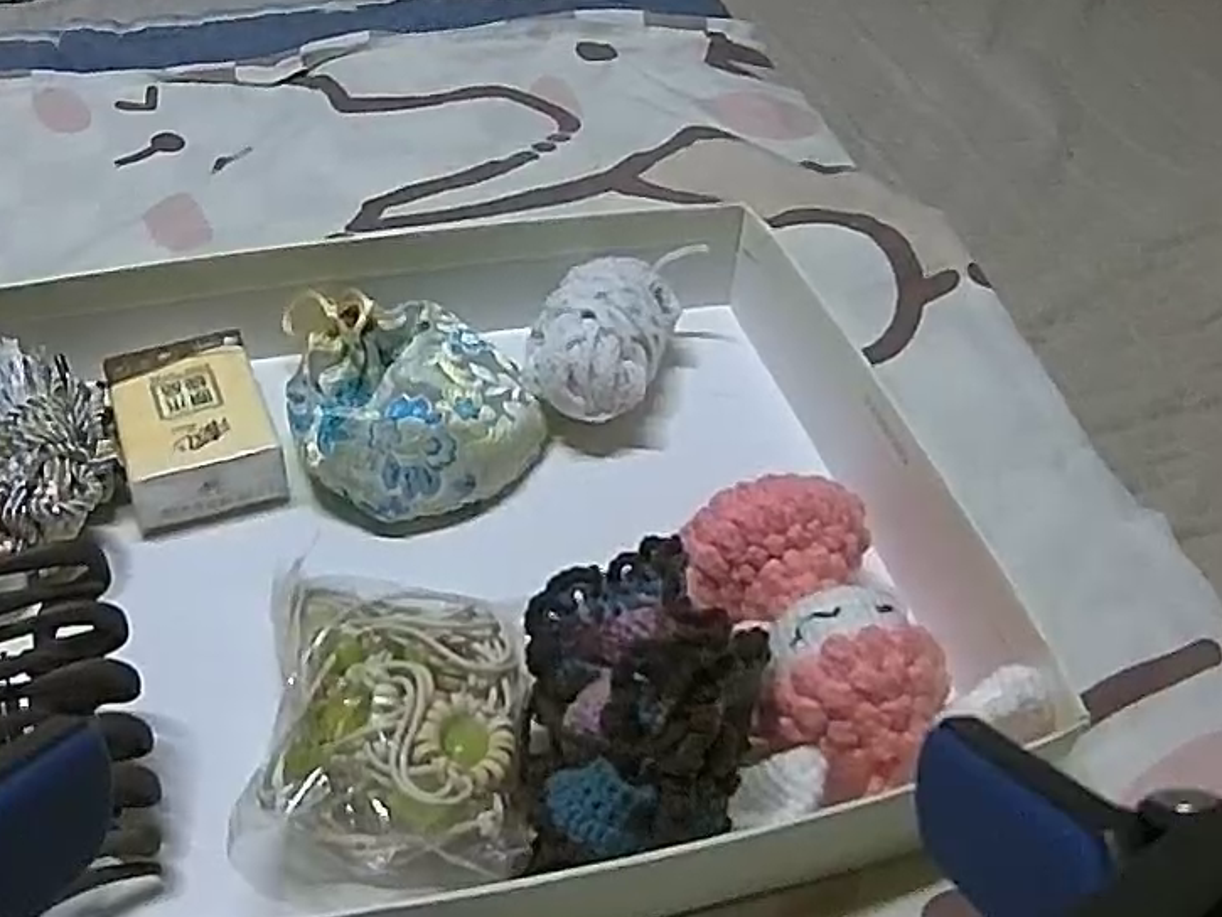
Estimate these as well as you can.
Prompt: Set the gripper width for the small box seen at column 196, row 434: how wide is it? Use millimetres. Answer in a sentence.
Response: For the small box seen at column 196, row 434, the width is 53mm.

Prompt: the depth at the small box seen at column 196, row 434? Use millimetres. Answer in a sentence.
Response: From the viewpoint of this photo, the small box seen at column 196, row 434 is 419mm away.

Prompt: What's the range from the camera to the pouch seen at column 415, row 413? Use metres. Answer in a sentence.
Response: Relative to the camera, the pouch seen at column 415, row 413 sits at a depth of 0.422m.

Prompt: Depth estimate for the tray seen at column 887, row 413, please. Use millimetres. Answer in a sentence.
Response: From the lens, the tray seen at column 887, row 413 is about 415mm away.

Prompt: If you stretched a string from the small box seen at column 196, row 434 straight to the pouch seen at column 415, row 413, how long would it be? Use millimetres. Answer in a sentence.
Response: As the crow flies, the small box seen at column 196, row 434 to the pouch seen at column 415, row 413 is 76mm.

